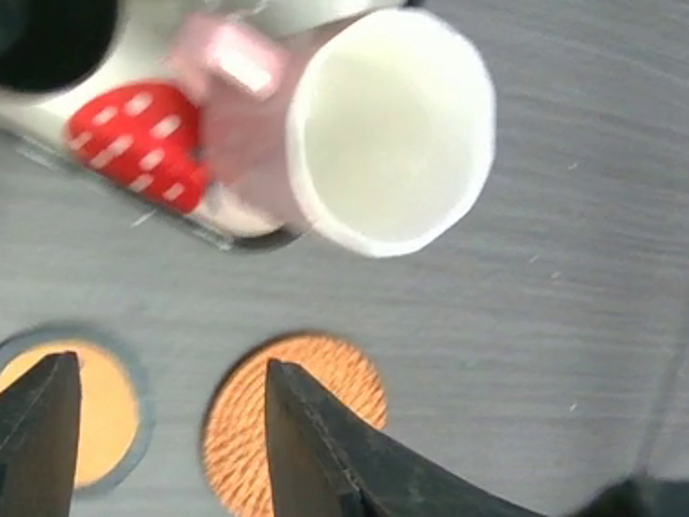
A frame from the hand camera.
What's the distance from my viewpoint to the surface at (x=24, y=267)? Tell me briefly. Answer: I'd say 32.7 centimetres.
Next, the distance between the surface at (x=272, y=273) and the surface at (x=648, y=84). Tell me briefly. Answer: Roughly 26.8 centimetres in a straight line.
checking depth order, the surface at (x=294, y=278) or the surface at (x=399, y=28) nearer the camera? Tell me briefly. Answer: The surface at (x=399, y=28) is closer to the camera.
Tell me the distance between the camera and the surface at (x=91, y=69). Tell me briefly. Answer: Maybe 24.1 centimetres.
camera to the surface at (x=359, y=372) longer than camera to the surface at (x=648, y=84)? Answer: no
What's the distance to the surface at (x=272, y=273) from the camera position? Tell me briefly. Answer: Approximately 39.7 centimetres.
